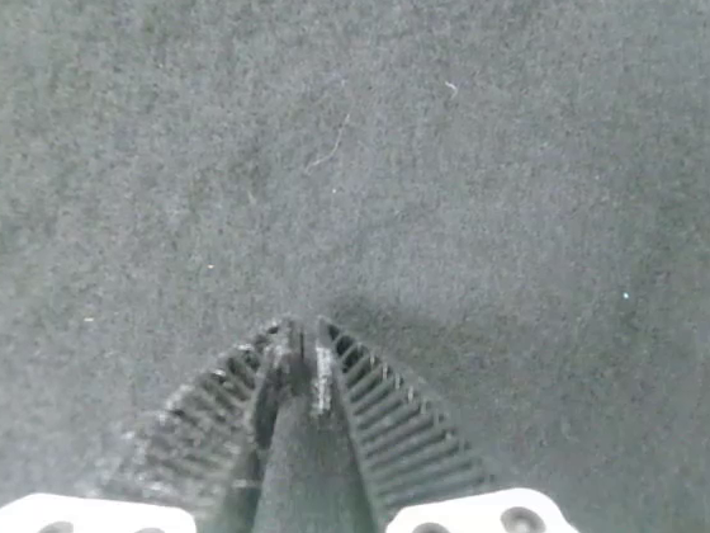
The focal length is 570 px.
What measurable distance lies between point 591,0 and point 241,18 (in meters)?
0.09

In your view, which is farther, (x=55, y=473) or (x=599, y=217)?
(x=599, y=217)

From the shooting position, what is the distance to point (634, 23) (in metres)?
0.15

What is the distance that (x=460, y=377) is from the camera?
144mm

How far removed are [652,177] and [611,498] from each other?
0.08 m

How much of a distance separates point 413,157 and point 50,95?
0.283 feet

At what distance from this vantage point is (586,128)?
14.9 centimetres

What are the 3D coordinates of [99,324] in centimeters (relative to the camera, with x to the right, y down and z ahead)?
(-5.8, 1.3, 13.0)

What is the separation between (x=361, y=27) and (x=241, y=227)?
0.190 feet

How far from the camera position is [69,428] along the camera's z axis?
5.06 inches

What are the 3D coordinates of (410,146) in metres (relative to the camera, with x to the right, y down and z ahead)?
(0.014, -0.030, 0.142)

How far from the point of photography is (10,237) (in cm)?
12.8

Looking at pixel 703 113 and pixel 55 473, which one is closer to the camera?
pixel 55 473

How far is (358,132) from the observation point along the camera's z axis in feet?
0.46

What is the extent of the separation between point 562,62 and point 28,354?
0.480 ft

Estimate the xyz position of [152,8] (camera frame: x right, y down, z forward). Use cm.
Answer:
(-4.8, -6.1, 13.5)

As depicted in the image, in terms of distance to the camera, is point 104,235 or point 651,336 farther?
point 651,336

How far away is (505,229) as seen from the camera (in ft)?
0.48

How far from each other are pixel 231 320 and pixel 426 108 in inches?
2.77

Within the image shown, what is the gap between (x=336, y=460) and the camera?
0.13 m

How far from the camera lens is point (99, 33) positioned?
0.13 meters
